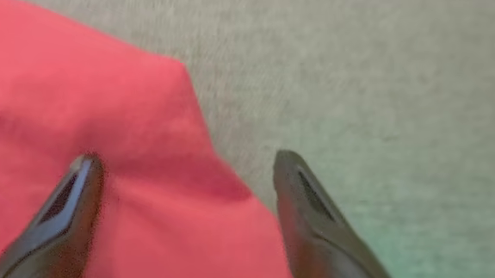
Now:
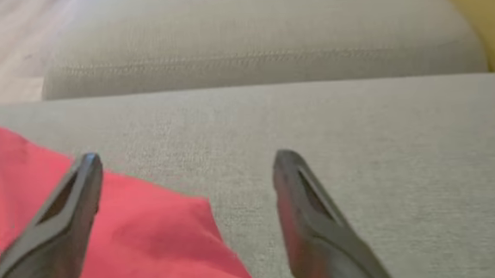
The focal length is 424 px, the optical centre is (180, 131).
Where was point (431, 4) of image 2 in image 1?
out of view
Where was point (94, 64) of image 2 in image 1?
out of view
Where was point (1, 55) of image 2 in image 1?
out of view
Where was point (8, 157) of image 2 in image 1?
out of view
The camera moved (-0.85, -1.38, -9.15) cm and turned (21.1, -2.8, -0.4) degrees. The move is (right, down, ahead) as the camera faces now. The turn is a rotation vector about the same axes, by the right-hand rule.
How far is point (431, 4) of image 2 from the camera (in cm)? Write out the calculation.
Match in image 1: out of view, so can't triangulate
Estimated depth ≈ 53.0 cm
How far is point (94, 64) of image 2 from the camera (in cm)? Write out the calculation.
Match in image 1: out of view, so can't triangulate
Estimated depth ≈ 52.9 cm
